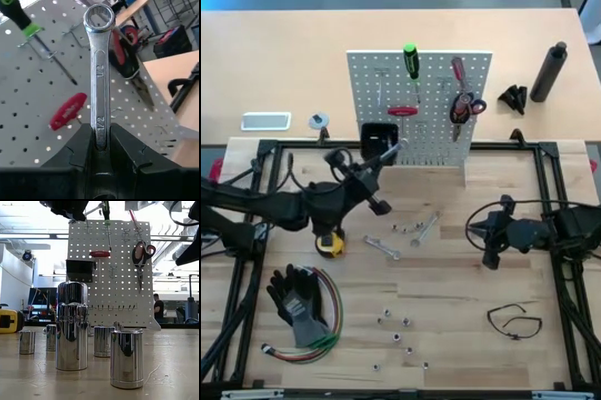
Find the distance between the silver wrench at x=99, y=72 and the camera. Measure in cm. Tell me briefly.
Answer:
Depth: 10.2 centimeters.
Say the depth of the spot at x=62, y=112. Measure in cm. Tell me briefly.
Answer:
27.0 centimeters or so.
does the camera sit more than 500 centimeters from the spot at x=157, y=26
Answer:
No.
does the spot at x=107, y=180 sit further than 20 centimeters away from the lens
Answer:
No.
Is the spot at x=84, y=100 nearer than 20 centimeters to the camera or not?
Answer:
No.
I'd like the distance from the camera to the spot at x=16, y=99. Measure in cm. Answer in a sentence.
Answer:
I'd say 25.7 centimeters.
